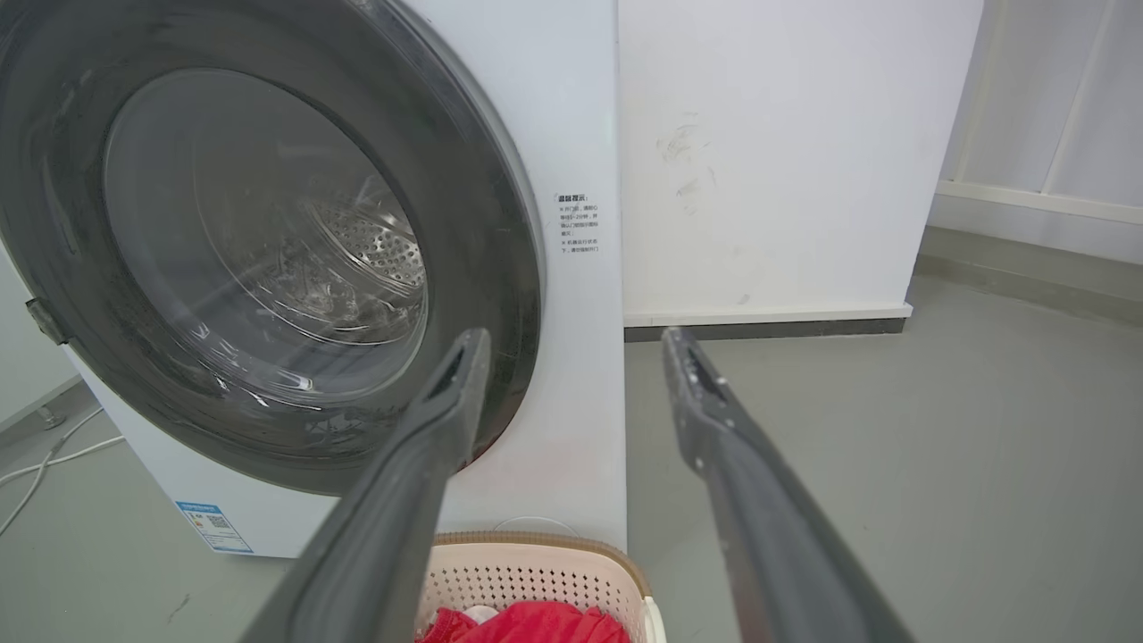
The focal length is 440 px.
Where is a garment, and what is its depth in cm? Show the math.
Position in the image: (538, 622)
Endpoints: (436, 622), (617, 622)
Size in pixels = 617 - 436 = 181 px
Actual size ≈ 21.1 cm
Distance from the camera = focal length * actual size / size in pixels = 440 * 21.1 / 181 = 51.3 cm
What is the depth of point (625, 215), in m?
0.940
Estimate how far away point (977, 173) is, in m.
1.142
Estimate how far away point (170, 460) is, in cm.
53.9
